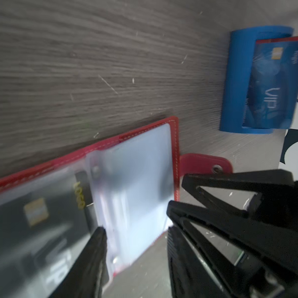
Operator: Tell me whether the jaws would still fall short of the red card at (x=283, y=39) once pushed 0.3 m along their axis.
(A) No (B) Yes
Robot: (A) No
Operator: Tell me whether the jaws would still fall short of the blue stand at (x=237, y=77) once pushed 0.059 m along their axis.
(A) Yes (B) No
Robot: (A) Yes
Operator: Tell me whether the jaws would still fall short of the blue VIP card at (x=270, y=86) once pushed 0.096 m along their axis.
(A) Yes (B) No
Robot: (A) Yes
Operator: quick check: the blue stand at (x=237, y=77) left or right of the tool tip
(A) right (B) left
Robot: (A) right
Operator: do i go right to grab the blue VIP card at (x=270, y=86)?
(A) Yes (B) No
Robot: (A) Yes
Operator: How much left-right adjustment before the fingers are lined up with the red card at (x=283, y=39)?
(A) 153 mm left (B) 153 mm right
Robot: (B) 153 mm right
